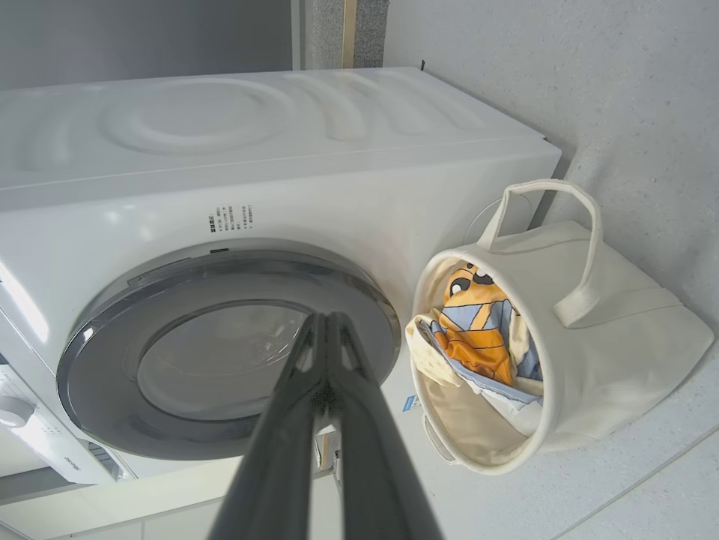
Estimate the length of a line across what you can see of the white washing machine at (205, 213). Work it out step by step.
Physical size ≈ 71.4 cm
Edge pixels: (194, 77), (225, 456)
Apparent size = sqrt((225 - 194)^2 + (456 - 77)^2) = 380 px
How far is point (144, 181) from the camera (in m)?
0.40
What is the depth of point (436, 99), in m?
0.68
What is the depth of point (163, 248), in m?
0.44
